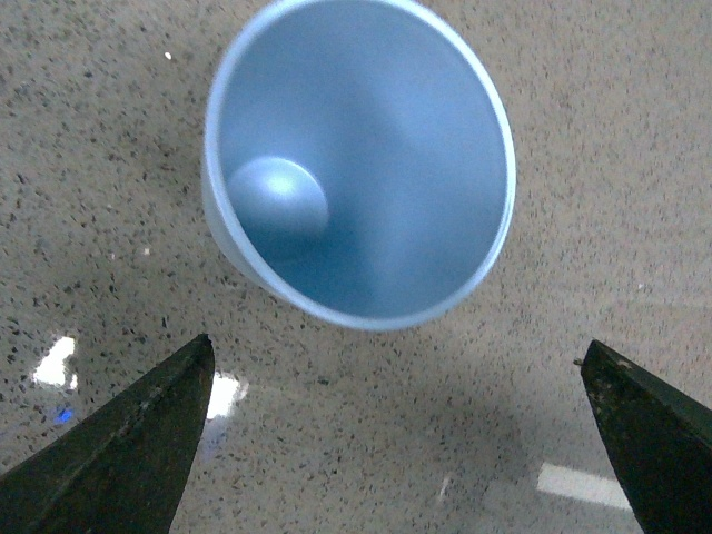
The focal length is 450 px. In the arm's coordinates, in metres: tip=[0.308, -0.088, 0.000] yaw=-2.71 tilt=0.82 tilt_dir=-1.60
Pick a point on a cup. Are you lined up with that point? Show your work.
Cup: pixel (368, 167)
Going straight down, the gripper lands at: (275, 354)
Error right in the image ≈ 0.017 m
Error up in the image ≈ 0.068 m
Image right, in the arm's axes = (cos(yaw), sin(yaw)) = (cos(-2.71), sin(-2.71)) = (-0.908, -0.418)
Image up, in the arm's axes = (-sin(yaw), cos(yaw)) = (0.418, -0.908)
Move = error right * image right + error up * image up = 0.017 * (-0.908, -0.418) + 0.068 * (0.418, -0.908) = (0.013, -0.069) m
Goal = tip + move = (0.308, -0.088) + (0.013, -0.069) = (0.321, -0.157) m
Distance to move = sqrt(0.013^2 + (-0.069)^2) = 0.070 m
Lined up (within 0.02 m)? 0.070 >= 0.02, so no
